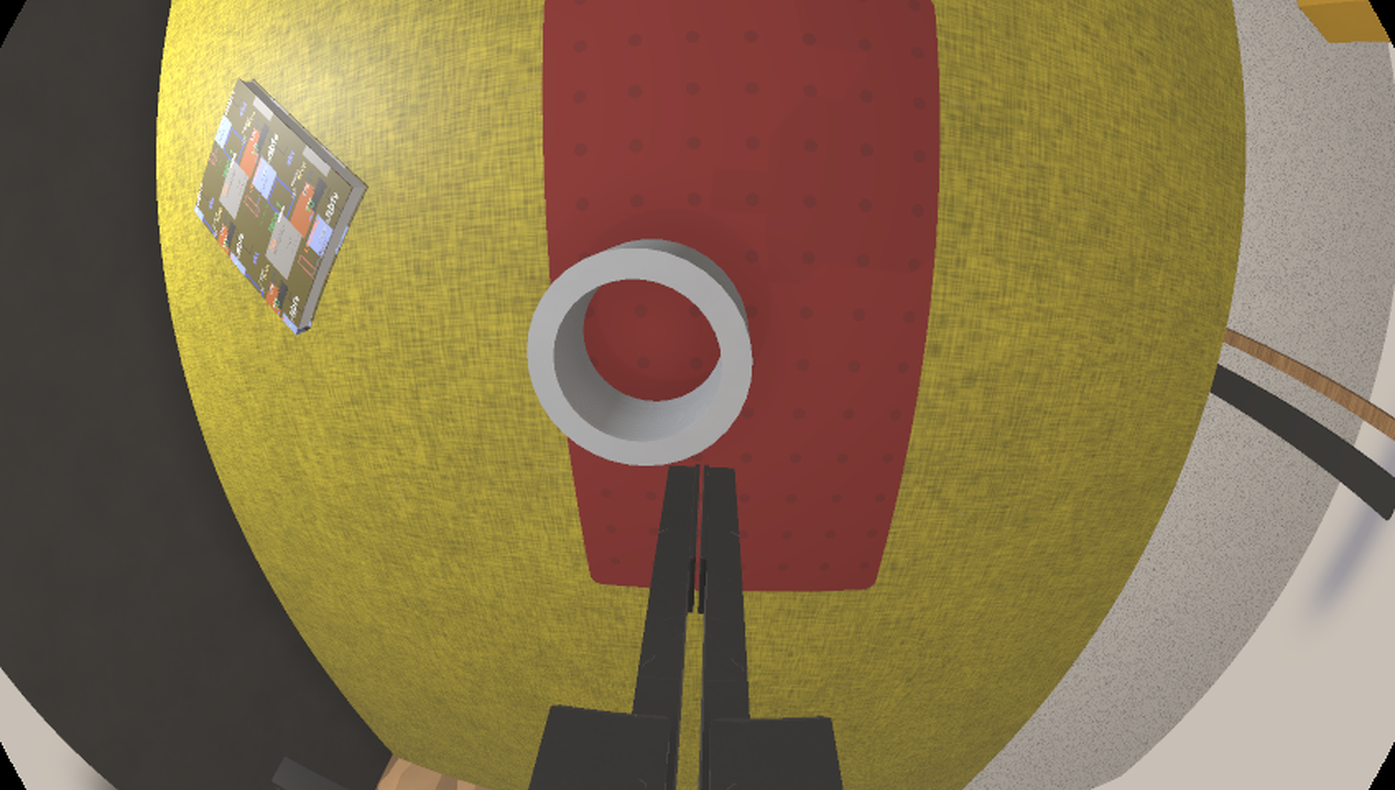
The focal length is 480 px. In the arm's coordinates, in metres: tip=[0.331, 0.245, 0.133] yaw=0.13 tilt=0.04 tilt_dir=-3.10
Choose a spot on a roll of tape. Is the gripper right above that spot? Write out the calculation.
Roll of tape: pixel (614, 410)
Going straight down, the gripper lands at: (716, 343)
Error right in the picture ≈ -0.051 m
Error up in the picture ≈ -0.032 m
Picture right, in the arm's axes = (cos(yaw), sin(yaw)) = (cos(0.13), sin(0.13)) = (0.992, 0.130)
Picture up, in the arm's axes = (-sin(yaw), cos(yaw)) = (-0.130, 0.992)
Move = error right × picture right + error up × picture up = -0.051 × (0.992, 0.130) + (-0.032) × (-0.130, 0.992) = (-0.046, -0.038) m
New position = tip + move = (0.331, 0.245) + (-0.046, -0.038) = (0.285, 0.207) m
Distance to move = √((-0.046)² + (-0.038)²) = 0.060 m
Lined up (within 0.02 m)? 0.060 ≥ 0.02, so no
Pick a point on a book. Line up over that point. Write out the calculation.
Book: pixel (277, 203)
Going straight down, the gripper lands at: (716, 343)
Error right in the picture ≈ -0.291 m
Error up in the picture ≈ 0.097 m
Picture right, in the arm's axes = (cos(yaw), sin(yaw)) = (cos(0.13), sin(0.13)) = (0.992, 0.130)
Picture up, in the arm's axes = (-sin(yaw), cos(yaw)) = (-0.130, 0.992)
Move = error right × picture right + error up × picture up = -0.291 × (0.992, 0.130) + 0.097 × (-0.130, 0.992) = (-0.301, 0.058) m
New position = tip + move = (0.331, 0.245) + (-0.301, 0.058) = (0.030, 0.303) m
Distance to move = √((-0.301)² + 0.058²) = 0.307 m
Lined up to begin with (within 0.02 m)? 0.307 ≥ 0.02, so no
